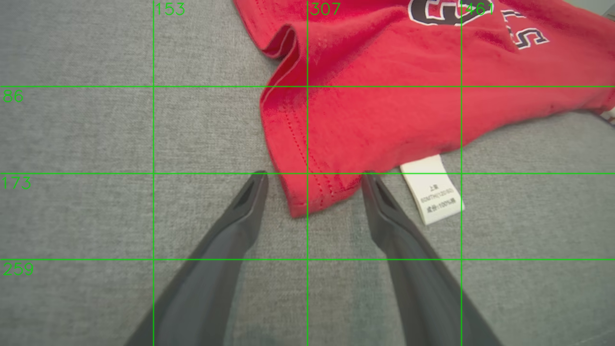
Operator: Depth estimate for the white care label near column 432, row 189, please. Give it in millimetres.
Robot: 118 millimetres
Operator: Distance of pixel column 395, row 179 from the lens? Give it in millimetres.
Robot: 119 millimetres
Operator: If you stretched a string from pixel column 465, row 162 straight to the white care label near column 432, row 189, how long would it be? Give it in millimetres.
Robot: 32 millimetres
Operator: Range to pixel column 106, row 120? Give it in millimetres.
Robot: 103 millimetres
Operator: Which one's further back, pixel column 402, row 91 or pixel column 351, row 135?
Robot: pixel column 402, row 91
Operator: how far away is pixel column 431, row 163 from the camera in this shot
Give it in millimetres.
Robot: 125 millimetres
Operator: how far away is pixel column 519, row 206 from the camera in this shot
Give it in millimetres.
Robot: 126 millimetres
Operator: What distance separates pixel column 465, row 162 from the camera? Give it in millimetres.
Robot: 130 millimetres
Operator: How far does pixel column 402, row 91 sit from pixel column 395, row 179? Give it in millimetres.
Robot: 61 millimetres
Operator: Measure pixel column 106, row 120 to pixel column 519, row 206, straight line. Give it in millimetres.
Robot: 215 millimetres
